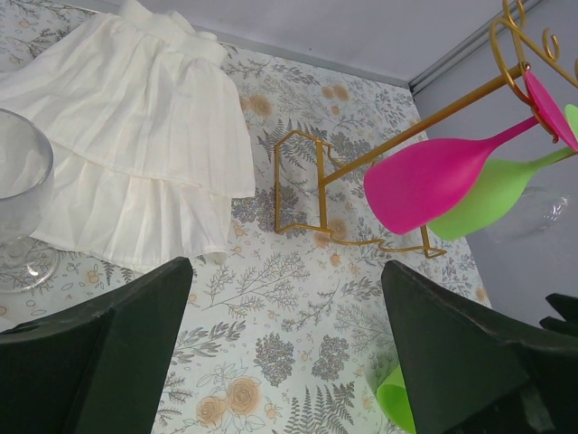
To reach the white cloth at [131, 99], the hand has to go left.
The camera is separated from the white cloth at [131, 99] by 0.405 meters.
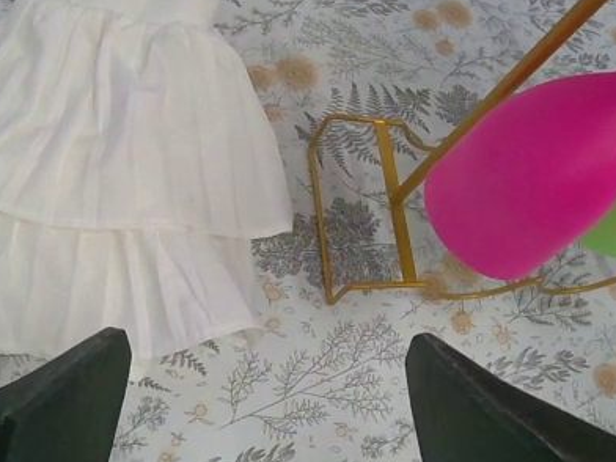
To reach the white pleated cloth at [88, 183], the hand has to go left.
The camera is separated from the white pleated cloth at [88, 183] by 0.438 meters.
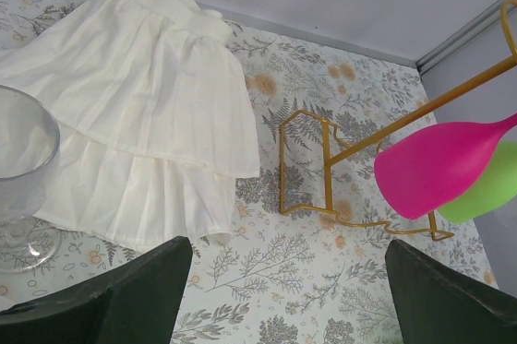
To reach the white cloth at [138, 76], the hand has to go left.
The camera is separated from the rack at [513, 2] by 0.294 meters.
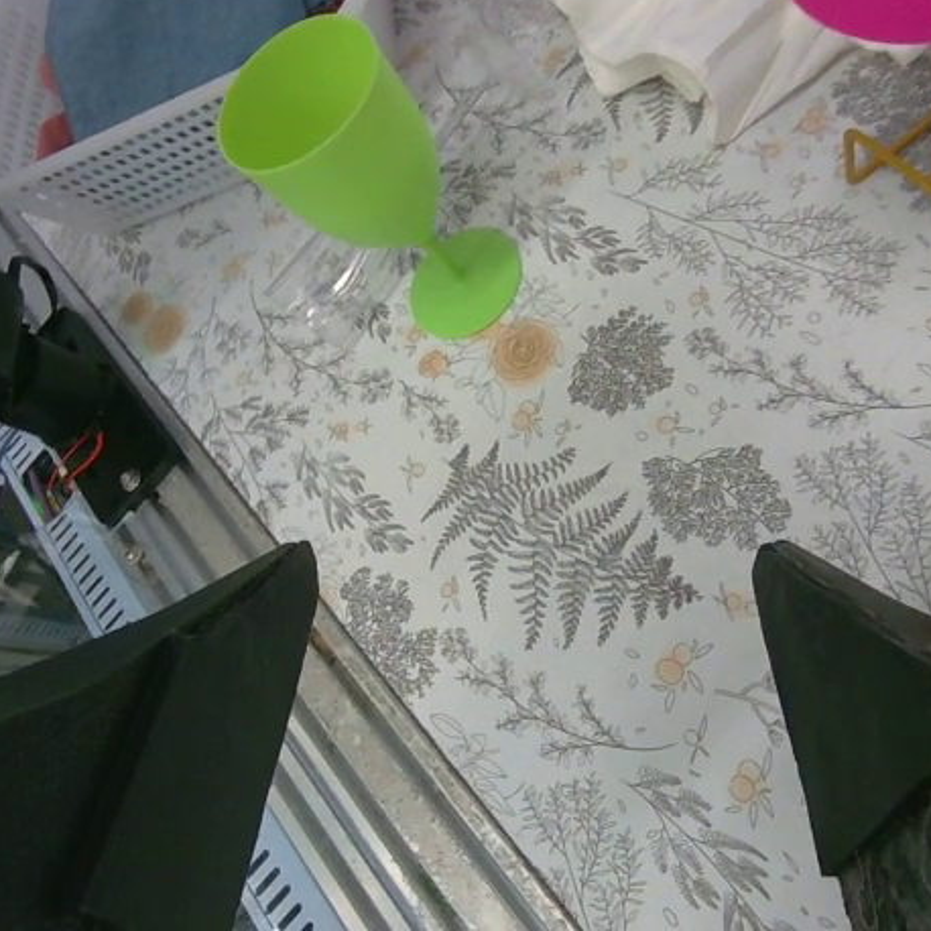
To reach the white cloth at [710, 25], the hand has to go right.
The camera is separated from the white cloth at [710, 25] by 0.411 meters.
